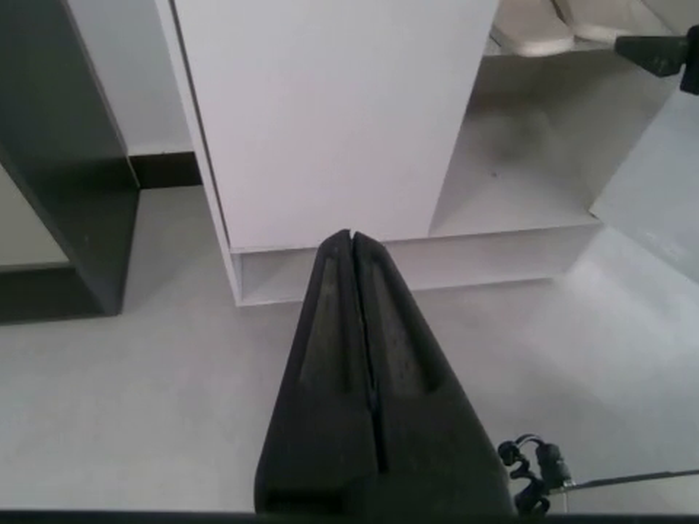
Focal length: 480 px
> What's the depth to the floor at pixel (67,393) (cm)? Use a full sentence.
The camera is separated from the floor at pixel (67,393) by 64.7 centimetres.
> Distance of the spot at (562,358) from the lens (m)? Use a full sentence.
The spot at (562,358) sits 0.737 metres from the camera.
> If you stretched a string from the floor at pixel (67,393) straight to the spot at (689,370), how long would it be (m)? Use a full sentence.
distance from the floor at pixel (67,393) to the spot at (689,370) is roughly 0.911 metres
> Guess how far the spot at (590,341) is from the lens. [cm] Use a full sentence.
In camera coordinates, the spot at (590,341) has a depth of 75.6 centimetres.
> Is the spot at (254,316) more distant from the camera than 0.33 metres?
Yes.
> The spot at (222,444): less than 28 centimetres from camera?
No.
